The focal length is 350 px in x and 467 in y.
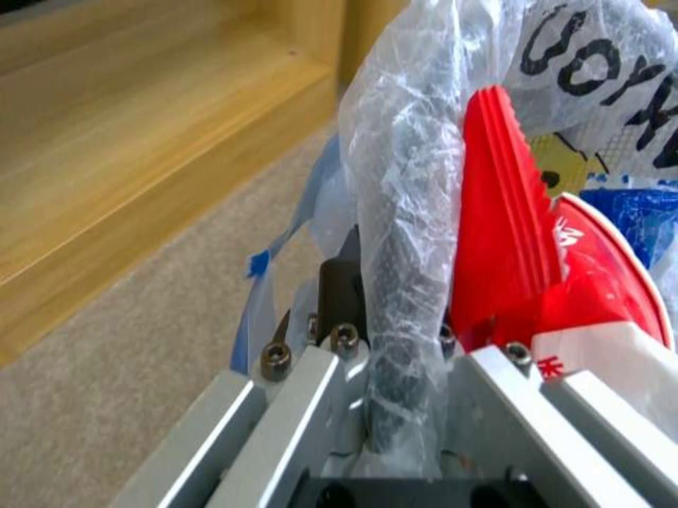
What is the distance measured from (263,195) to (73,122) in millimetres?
287

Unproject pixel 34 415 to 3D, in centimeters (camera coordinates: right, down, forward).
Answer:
(-36.5, 14.5, 40.5)

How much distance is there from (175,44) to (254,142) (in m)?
0.217

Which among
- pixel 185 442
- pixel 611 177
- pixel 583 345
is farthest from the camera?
pixel 611 177

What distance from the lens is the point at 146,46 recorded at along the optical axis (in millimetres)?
612

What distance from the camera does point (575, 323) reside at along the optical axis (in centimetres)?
12.9

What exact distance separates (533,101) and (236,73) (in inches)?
21.27

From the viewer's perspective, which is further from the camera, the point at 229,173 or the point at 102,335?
the point at 229,173

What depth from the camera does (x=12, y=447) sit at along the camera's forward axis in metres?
0.388

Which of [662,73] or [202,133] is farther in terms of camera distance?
[202,133]

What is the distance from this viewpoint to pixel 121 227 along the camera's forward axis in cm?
46.3

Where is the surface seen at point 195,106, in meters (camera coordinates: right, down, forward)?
(-0.236, -0.175, 0.553)

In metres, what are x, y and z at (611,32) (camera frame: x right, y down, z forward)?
(0.125, -0.077, 0.163)

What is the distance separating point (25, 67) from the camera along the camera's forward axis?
546mm

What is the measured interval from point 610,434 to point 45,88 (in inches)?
28.54

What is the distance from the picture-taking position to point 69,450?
15.46 inches

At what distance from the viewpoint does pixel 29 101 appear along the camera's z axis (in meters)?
0.515

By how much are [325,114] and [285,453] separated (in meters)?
0.667

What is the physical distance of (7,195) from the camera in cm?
43.3

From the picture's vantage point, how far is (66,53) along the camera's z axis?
57.5 centimetres

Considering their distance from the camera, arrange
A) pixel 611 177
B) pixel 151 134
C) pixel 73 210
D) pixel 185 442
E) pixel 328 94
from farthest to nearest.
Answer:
pixel 328 94 > pixel 151 134 > pixel 73 210 > pixel 611 177 > pixel 185 442

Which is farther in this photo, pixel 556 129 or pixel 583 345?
pixel 556 129

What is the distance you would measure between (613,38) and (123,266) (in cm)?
55.7
